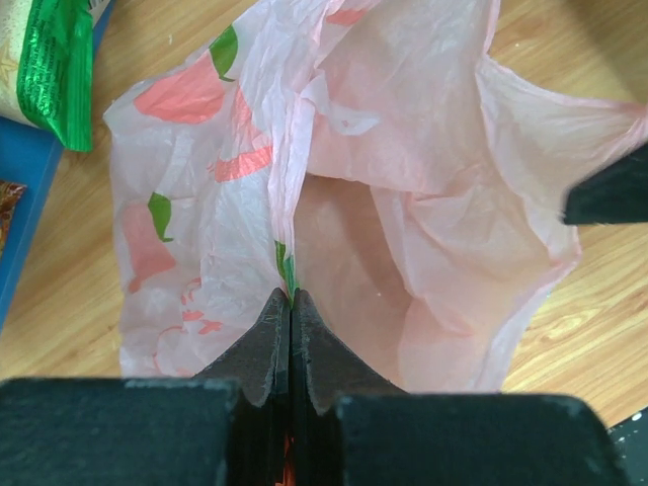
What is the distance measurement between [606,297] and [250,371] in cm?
31.1

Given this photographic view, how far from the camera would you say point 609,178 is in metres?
0.12

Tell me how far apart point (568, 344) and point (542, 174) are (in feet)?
0.47

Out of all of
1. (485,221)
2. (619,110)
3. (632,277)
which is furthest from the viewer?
(632,277)

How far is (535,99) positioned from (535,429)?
21.9 centimetres

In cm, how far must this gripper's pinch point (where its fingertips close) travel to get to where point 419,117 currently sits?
13.9

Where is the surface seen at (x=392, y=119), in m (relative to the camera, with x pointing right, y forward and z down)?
(0.037, 0.240, -0.066)

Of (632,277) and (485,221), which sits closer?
(485,221)

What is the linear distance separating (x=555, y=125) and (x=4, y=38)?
0.29 m

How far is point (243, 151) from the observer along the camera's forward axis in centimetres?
14.1

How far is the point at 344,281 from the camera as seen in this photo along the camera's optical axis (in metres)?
0.32

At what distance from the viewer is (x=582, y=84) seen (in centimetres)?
31.3

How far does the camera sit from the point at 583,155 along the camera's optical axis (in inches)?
8.69

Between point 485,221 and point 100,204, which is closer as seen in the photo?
point 485,221

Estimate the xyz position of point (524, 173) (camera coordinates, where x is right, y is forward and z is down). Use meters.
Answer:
(0.105, 0.236, -0.036)

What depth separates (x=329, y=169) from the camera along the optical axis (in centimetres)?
25.0

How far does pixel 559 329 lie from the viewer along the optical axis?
31.2 cm

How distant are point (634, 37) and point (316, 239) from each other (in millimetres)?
258

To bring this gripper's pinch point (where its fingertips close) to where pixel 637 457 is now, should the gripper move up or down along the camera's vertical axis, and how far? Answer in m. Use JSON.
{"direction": "down", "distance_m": 0.127}

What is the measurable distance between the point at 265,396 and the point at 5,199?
32.2cm

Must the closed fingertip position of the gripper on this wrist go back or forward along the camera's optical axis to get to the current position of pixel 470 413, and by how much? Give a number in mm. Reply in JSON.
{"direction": "back", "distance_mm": 115}

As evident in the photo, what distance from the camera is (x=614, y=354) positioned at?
1.017 feet

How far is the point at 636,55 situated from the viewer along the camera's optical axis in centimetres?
31.2

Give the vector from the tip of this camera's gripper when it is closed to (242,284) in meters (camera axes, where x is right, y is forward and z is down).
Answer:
(-0.018, 0.005, -0.004)

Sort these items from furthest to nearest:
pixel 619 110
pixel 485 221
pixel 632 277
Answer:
pixel 632 277 > pixel 485 221 > pixel 619 110

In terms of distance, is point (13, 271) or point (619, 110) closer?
point (619, 110)

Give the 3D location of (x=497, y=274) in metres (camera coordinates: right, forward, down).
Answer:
(0.106, 0.274, 0.020)
